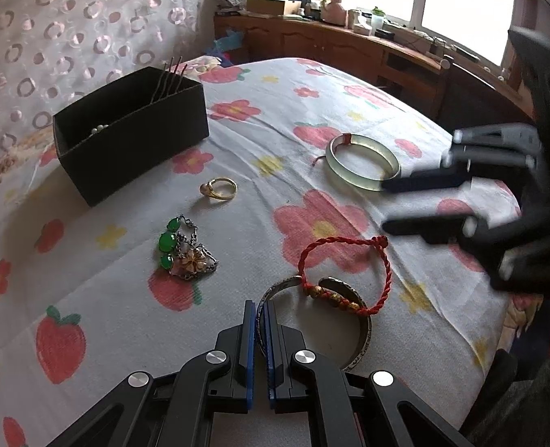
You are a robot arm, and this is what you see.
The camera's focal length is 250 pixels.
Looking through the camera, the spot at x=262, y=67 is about 0.365 metres away.
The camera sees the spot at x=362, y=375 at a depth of 0.108 metres.
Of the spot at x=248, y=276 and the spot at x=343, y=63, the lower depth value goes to the spot at x=248, y=276.
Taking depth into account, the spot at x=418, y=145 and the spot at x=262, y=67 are 0.278 metres apart.
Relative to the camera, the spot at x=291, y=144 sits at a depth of 0.219 metres.
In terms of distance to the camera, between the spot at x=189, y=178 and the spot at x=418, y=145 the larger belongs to the spot at x=418, y=145.
